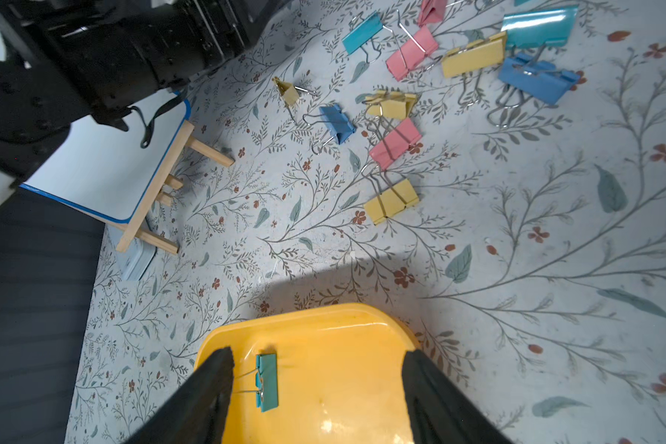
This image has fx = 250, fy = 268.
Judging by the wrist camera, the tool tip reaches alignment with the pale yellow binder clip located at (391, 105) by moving up.
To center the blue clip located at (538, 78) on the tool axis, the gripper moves 7.0 inches right and 3.6 inches up.
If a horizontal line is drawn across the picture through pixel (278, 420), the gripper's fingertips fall above it.
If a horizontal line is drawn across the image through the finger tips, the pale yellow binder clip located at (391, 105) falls above it.
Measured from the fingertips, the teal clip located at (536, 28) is 12.1 inches away.
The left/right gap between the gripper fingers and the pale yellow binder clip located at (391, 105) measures 3.0 inches right.
